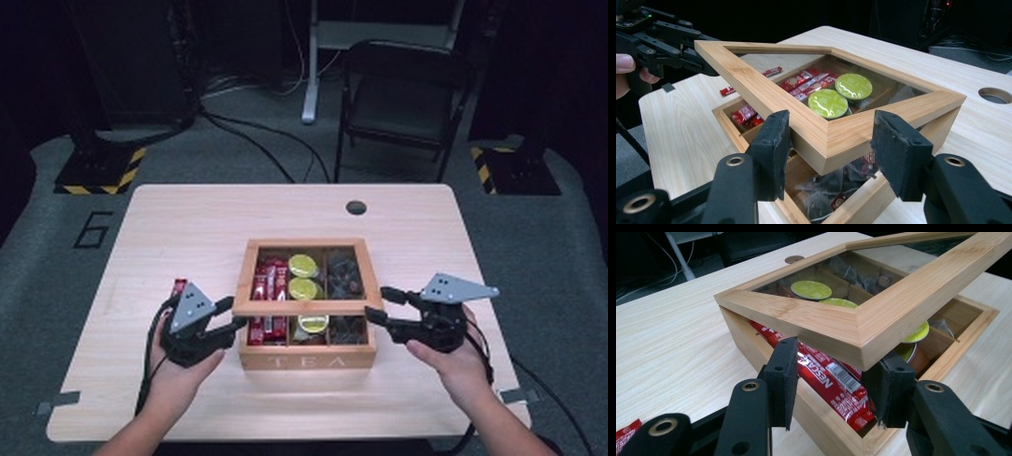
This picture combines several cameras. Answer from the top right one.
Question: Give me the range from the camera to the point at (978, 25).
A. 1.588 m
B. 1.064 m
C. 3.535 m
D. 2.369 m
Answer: A.

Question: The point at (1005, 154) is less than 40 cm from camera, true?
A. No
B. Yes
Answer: B.

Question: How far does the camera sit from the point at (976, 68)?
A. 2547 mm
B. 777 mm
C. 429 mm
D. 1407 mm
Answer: C.

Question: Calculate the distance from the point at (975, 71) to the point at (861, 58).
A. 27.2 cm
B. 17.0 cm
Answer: A.

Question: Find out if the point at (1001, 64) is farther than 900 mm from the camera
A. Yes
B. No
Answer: A.

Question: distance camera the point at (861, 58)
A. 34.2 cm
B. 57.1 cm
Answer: A.

